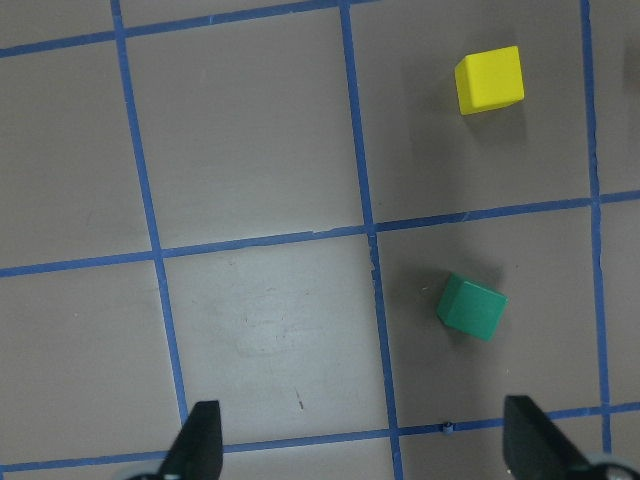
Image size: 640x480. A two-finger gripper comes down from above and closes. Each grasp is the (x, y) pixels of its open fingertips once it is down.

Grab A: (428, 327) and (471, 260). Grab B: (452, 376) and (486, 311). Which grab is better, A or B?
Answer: A

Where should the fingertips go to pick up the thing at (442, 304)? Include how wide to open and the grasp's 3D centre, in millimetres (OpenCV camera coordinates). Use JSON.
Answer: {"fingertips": [[452, 340], [478, 262]], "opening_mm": 88, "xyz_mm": [151, 64, 493]}

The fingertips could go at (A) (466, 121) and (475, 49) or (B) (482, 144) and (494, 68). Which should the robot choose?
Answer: A

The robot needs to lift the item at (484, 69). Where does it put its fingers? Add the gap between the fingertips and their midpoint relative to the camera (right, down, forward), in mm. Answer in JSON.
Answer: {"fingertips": [[474, 127], [508, 40]], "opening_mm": 89, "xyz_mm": [170, -159, 468]}

